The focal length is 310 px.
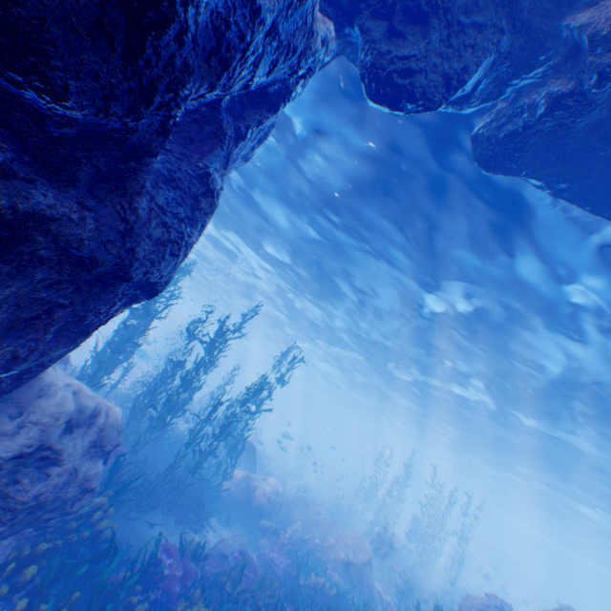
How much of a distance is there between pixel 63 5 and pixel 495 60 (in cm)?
593

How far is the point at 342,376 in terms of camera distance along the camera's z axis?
37.3m

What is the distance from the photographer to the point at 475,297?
12.7 m

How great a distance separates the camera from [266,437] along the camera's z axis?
57.4 m

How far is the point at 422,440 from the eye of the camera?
42.3 metres

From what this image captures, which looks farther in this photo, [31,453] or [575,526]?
[575,526]

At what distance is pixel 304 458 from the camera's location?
38750 millimetres

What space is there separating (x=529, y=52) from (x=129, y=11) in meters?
5.94

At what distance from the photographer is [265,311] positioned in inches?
1265

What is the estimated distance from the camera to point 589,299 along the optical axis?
9836mm

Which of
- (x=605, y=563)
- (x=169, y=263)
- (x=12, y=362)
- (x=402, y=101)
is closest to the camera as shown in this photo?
(x=12, y=362)

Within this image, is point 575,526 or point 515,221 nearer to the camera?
point 515,221

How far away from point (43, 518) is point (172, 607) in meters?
4.41

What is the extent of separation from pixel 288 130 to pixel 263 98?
273 inches

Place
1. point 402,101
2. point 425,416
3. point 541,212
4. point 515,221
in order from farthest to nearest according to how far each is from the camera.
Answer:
point 425,416
point 515,221
point 541,212
point 402,101

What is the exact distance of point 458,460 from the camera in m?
40.2

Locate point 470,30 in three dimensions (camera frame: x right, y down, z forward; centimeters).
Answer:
(252, -422, 468)

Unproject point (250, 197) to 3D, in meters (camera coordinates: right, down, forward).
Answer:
(-2.84, -5.60, 15.79)

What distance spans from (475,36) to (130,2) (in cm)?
513

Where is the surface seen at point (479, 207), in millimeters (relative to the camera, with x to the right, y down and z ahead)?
(5311, -2983, 9312)

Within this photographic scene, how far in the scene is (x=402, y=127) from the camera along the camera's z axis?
8.61 metres

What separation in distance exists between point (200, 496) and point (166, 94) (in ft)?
40.0

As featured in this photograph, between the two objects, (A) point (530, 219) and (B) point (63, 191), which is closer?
(B) point (63, 191)
